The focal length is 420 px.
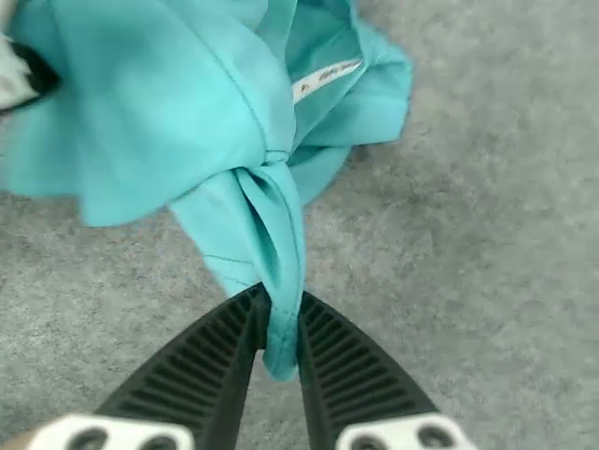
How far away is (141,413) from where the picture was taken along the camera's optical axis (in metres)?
0.079

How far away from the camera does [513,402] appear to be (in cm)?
33.1

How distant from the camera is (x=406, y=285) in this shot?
0.300 m

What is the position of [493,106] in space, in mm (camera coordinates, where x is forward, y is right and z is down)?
(293, 128, -82)

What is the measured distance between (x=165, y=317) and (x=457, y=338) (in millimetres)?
208

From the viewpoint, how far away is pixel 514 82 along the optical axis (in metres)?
0.293

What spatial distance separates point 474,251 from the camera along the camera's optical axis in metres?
0.306

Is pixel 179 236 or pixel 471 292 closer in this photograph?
pixel 179 236

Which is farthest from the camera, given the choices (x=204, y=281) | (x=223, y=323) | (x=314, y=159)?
(x=204, y=281)

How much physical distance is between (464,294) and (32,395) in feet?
0.967

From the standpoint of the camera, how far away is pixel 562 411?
34.1cm

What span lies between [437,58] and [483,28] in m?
0.038

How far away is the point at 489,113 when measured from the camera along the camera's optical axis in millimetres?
293

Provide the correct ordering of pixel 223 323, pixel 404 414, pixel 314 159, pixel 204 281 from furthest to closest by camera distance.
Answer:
pixel 204 281
pixel 314 159
pixel 223 323
pixel 404 414

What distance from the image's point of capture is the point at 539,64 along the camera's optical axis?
295 millimetres

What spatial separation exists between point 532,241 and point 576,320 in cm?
7.8

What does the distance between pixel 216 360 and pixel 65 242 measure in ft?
0.662

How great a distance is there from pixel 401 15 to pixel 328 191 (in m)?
0.123

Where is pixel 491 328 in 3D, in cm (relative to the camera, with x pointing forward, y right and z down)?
(31.8, 13.7, 7.7)

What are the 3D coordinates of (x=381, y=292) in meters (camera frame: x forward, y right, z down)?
(0.297, 0.051, 0.048)

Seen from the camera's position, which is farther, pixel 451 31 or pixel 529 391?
pixel 529 391

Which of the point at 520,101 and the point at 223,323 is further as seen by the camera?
the point at 520,101

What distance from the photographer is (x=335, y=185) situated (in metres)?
0.281
